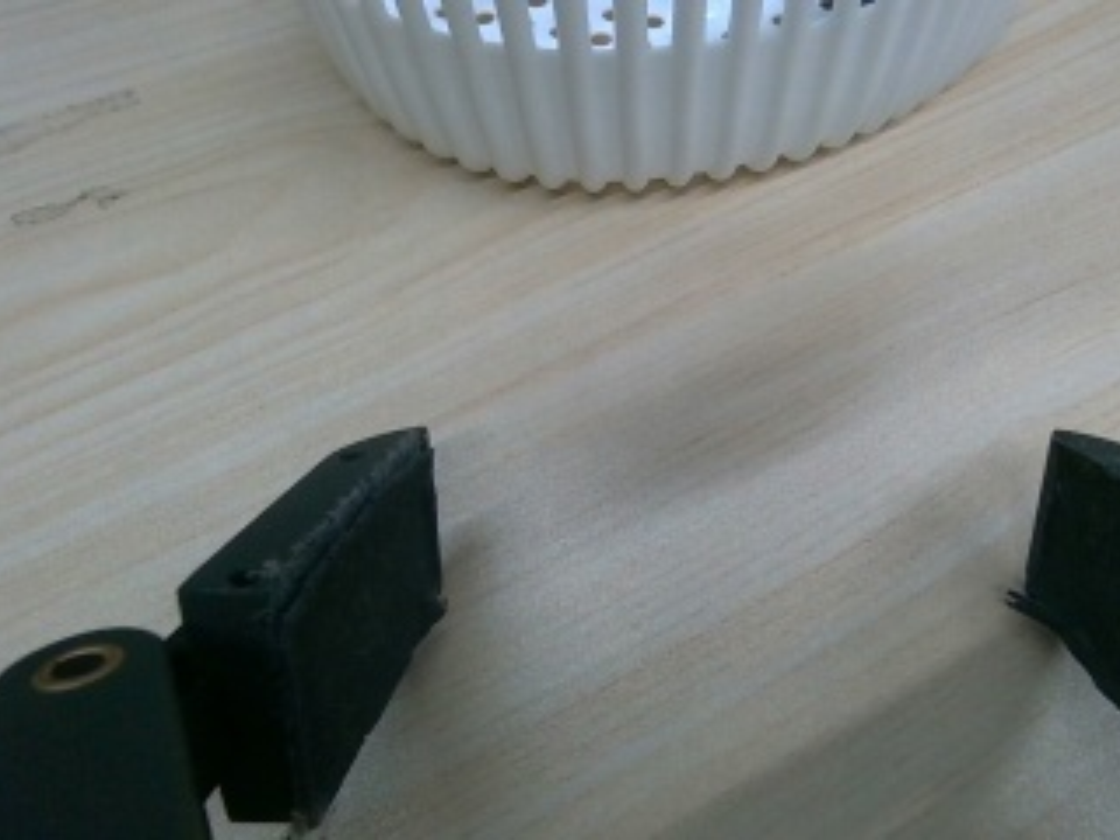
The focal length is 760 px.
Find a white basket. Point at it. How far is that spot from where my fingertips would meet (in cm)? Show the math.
Where the fingertips would meet: pixel (733, 470), depth ≈ 11.4 cm
White basket: pixel (589, 92), depth ≈ 12.0 cm
Ahead = object depth − fingertip depth = 12.0 − 11.4 = 0.6 cm
Right of the fingertips ≈ -2.2 cm
Down from the fingertips ≈ -5.9 cm
Straight-line distance = √(ahead² + right² + down²) = √(0.6² + (-2.2)² + (-5.9)²) = 6.3 cm
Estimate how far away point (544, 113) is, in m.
0.125
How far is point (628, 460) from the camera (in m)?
0.120
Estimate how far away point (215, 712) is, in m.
0.062
